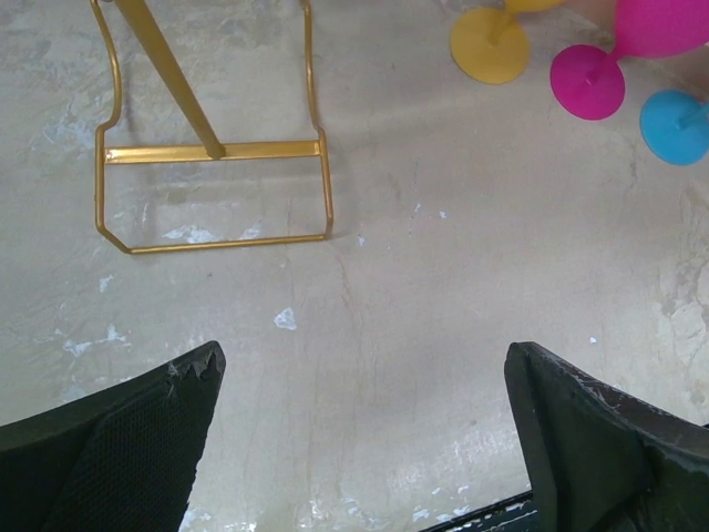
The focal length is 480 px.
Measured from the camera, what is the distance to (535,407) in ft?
0.421

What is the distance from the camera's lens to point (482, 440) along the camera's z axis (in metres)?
0.364

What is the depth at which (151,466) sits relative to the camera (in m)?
0.108

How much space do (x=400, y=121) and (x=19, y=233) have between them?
300 mm

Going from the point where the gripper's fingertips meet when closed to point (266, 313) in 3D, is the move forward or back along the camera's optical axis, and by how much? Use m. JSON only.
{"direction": "forward", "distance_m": 0.221}

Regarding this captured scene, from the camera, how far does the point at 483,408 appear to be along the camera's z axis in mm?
368

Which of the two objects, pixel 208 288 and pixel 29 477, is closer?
pixel 29 477

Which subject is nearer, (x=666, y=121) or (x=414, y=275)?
(x=414, y=275)

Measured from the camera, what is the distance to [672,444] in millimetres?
68

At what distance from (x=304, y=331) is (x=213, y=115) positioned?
7.35 inches

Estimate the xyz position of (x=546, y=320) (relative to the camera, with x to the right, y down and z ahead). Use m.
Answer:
(0.160, 0.046, 0.383)

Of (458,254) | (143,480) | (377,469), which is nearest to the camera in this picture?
(143,480)

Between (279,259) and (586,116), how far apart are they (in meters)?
0.301

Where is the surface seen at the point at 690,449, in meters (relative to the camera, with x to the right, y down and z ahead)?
(0.049, 0.027, 0.065)

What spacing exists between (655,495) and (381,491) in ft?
1.032

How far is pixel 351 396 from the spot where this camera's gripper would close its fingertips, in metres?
0.227

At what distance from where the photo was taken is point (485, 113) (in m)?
0.409

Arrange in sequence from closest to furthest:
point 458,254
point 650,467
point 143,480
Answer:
point 650,467 < point 143,480 < point 458,254

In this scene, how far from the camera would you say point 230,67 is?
0.399 m

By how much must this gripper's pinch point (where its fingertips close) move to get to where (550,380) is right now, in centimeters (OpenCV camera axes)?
(4.3, 0.3, -3.2)

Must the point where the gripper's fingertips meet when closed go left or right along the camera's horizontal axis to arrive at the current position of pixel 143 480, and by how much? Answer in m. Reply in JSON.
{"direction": "left", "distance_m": 0.051}

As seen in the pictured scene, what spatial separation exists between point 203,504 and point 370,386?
0.144 metres

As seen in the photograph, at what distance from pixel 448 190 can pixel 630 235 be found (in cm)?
17.1

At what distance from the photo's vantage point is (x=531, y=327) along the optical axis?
381mm

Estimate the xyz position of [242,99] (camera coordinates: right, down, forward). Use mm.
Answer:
(-90, -135, 396)

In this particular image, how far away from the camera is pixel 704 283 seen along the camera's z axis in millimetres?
398
